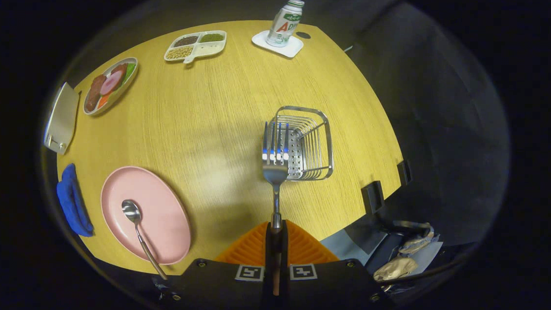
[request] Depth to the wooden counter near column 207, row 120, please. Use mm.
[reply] 261 mm from the camera.
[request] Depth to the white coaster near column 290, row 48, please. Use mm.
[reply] 355 mm from the camera.
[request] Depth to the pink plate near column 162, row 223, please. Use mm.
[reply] 189 mm from the camera.
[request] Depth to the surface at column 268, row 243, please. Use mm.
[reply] 97 mm from the camera.
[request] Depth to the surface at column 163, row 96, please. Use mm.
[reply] 243 mm from the camera.
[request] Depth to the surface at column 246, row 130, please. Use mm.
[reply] 278 mm from the camera.
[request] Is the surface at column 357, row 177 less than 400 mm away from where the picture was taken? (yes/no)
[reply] yes
